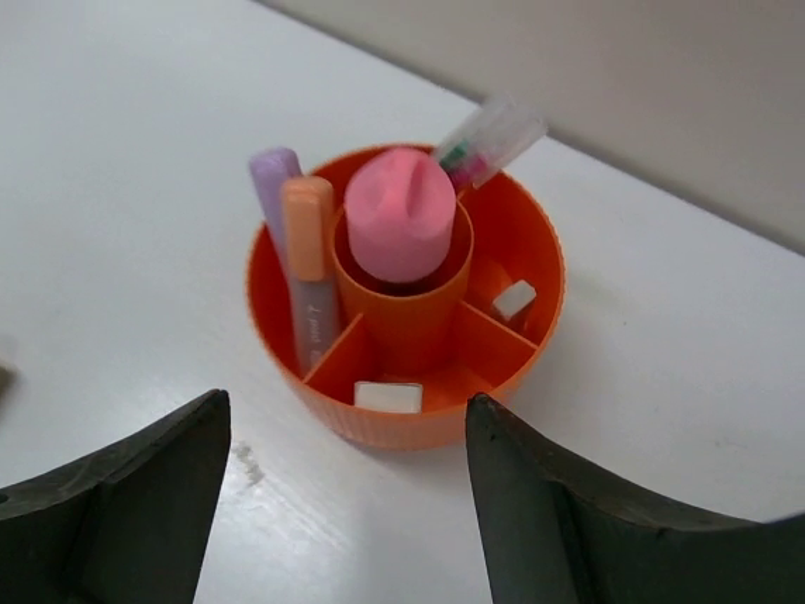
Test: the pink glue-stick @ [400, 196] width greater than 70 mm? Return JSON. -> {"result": false}
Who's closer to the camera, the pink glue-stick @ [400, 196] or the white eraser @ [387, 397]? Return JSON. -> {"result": "pink glue-stick"}
